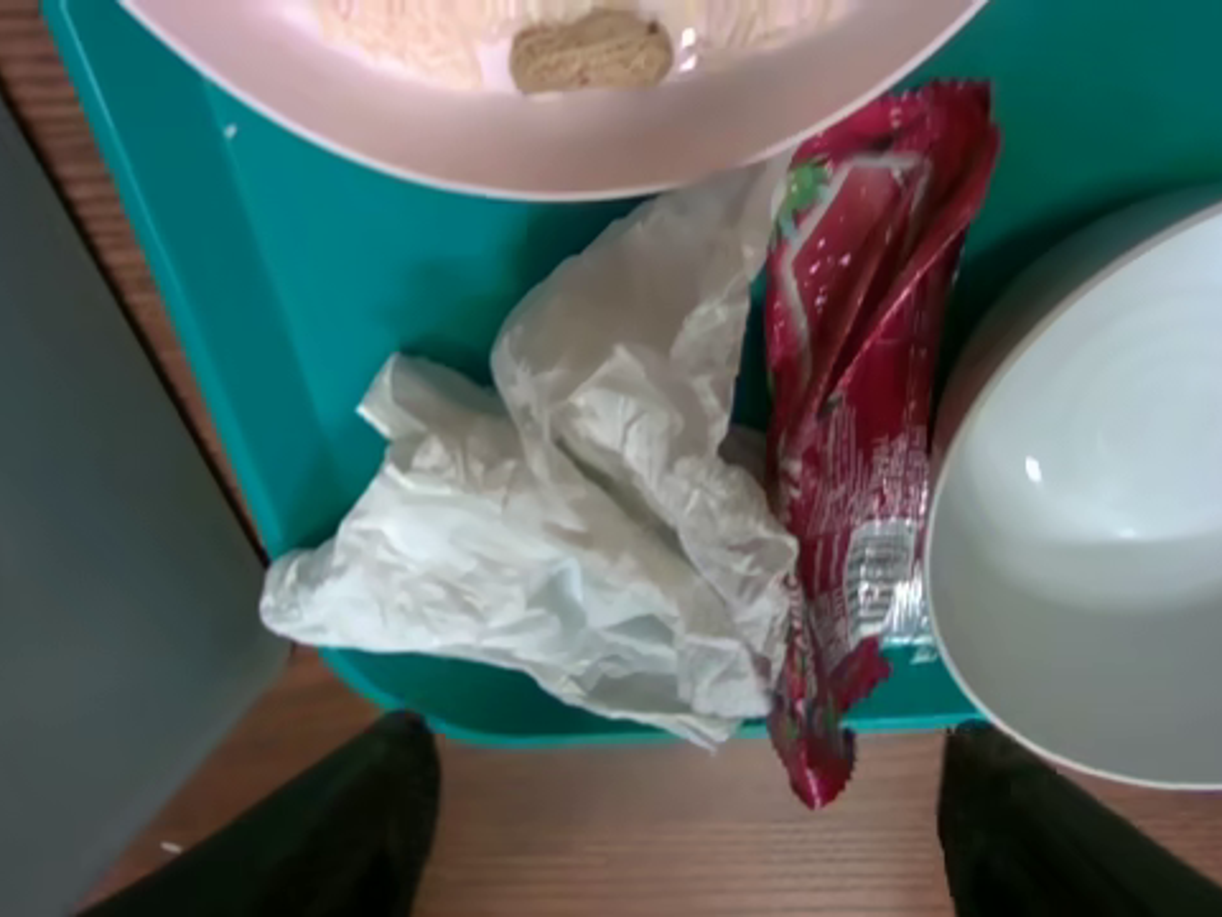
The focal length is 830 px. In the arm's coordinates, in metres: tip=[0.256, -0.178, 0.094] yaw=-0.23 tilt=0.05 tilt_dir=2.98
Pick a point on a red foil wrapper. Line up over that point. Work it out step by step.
Red foil wrapper: at (856, 434)
Where the gripper would land: (706, 499)
Gap right in the image ≈ 0.029 m
Gap up in the image ≈ 0.003 m
Image right, in the arm's axes = (cos(yaw), sin(yaw)) = (cos(-0.23), sin(-0.23)) = (0.974, -0.228)
Image up, in the arm's axes = (-sin(yaw), cos(yaw)) = (0.228, 0.974)
Move = gap right * image right + gap up * image up = 0.029 * (0.974, -0.228) + 0.003 * (0.228, 0.974) = (0.029, -0.004) m
Goal = tip + move = (0.256, -0.178) + (0.029, -0.004) = (0.285, -0.182) m
Length of the move = sqrt(0.029^2 + (-0.004)^2) = 0.029 m
Lined up already (within 0.02 m)? 0.029 >= 0.02, so no
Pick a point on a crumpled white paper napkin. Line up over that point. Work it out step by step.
Crumpled white paper napkin: at (566, 513)
Where the gripper would land: (706, 499)
Gap right in the image ≈ -0.027 m
Gap up in the image ≈ -0.007 m
Image right, in the arm's axes = (cos(yaw), sin(yaw)) = (cos(-0.23), sin(-0.23)) = (0.974, -0.228)
Image up, in the arm's axes = (-sin(yaw), cos(yaw)) = (0.228, 0.974)
Move = gap right * image right + gap up * image up = -0.027 * (0.974, -0.228) + (-0.007) * (0.228, 0.974) = (-0.028, -0.001) m
Goal = tip + move = (0.256, -0.178) + (-0.028, -0.001) = (0.228, -0.179) m
Length of the move = sqrt((-0.028)^2 + (-0.001)^2) = 0.028 m
Lined up already (within 0.02 m)? 0.028 >= 0.02, so no
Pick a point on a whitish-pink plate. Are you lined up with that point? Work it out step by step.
Whitish-pink plate: at (515, 149)
Where the gripper would land: (706, 499)
Gap right in the image ≈ -0.037 m
Gap up in the image ≈ 0.056 m
Image right, in the arm's axes = (cos(yaw), sin(yaw)) = (cos(-0.23), sin(-0.23)) = (0.974, -0.228)
Image up, in the arm's axes = (-sin(yaw), cos(yaw)) = (0.228, 0.974)
Move = gap right * image right + gap up * image up = -0.037 * (0.974, -0.228) + 0.056 * (0.228, 0.974) = (-0.023, 0.063) m
Goal = tip + move = (0.256, -0.178) + (-0.023, 0.063) = (0.233, -0.115) m
Length of the move = sqrt((-0.023)^2 + 0.063^2) = 0.067 m
Lined up (within 0.02 m)? 0.067 >= 0.02, so no
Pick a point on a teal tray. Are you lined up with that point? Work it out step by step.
Teal tray: at (184, 284)
Where the gripper would land: (706, 499)
Gap right in the image ≈ -0.107 m
Gap up in the image ≈ 0.029 m
Image right, in the arm's axes = (cos(yaw), sin(yaw)) = (cos(-0.23), sin(-0.23)) = (0.974, -0.228)
Image up, in the arm's axes = (-sin(yaw), cos(yaw)) = (0.228, 0.974)
Move = gap right * image right + gap up * image up = -0.107 * (0.974, -0.228) + 0.029 * (0.228, 0.974) = (-0.098, 0.053) m
Goal = tip + move = (0.256, -0.178) + (-0.098, 0.053) = (0.158, -0.125) m
Length of the move = sqrt((-0.098)^2 + 0.053^2) = 0.111 m
Lined up (within 0.02 m)? 0.111 >= 0.02, so no
